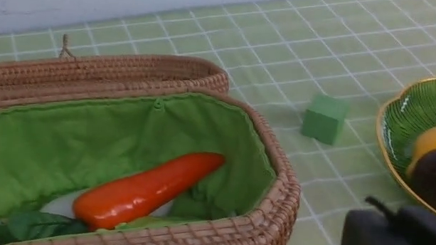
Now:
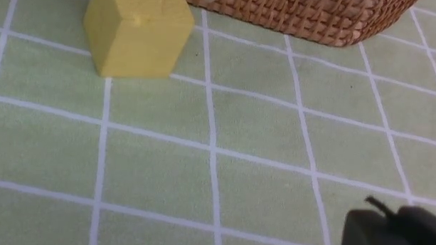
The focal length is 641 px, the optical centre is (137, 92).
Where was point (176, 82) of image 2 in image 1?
out of view
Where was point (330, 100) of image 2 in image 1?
out of view
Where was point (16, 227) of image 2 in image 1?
out of view
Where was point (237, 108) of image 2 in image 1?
out of view
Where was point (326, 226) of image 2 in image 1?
out of view
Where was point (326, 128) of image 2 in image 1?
out of view
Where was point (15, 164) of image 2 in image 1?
out of view
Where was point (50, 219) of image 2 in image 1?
out of view
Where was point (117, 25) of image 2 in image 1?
out of view
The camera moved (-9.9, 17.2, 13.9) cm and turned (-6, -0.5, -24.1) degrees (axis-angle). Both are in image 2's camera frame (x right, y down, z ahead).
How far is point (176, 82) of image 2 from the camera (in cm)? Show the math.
Match in image 1: out of view, so can't triangulate
Estimated depth: about 30.5 cm
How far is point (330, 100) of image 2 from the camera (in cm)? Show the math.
Match in image 1: out of view, so can't triangulate
Estimated depth: about 34.2 cm
